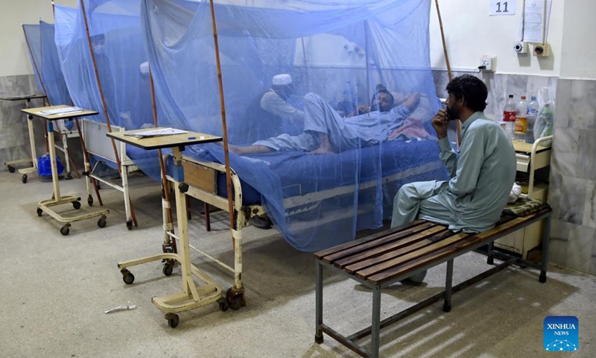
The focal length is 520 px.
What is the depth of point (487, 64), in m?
3.86
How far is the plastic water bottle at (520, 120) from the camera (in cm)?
365.2
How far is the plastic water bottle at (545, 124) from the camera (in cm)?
345.1
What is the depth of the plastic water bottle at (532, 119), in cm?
361.9
